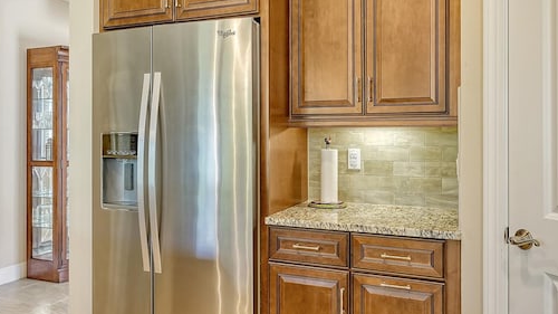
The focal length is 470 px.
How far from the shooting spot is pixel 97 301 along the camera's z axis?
8.11 ft

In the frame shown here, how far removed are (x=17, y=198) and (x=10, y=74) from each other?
1.12 metres

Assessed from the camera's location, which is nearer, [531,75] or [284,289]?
[531,75]

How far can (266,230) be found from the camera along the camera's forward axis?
2199 mm

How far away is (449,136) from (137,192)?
5.20 ft

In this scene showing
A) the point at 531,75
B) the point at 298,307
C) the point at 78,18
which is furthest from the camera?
the point at 78,18

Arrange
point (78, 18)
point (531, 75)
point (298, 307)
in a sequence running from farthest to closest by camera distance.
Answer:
point (78, 18) → point (298, 307) → point (531, 75)

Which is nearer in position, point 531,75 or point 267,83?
point 531,75

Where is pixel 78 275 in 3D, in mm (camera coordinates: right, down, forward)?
(-1125, 664, 2639)

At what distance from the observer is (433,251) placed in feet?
6.33

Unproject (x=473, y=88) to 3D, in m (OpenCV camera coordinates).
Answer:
(0.74, -0.26, 1.84)

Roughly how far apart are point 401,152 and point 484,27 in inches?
34.6

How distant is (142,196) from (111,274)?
484mm

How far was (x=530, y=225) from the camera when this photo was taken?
1714mm

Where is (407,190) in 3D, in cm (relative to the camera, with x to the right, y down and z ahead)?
(68, 17, 253)

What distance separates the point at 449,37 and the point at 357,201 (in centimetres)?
99

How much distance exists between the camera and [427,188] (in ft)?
8.16

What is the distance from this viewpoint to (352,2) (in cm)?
227

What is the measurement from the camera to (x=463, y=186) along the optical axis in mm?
1885

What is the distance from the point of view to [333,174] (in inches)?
97.8

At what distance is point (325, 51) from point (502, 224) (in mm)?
1107

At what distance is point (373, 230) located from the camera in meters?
2.01
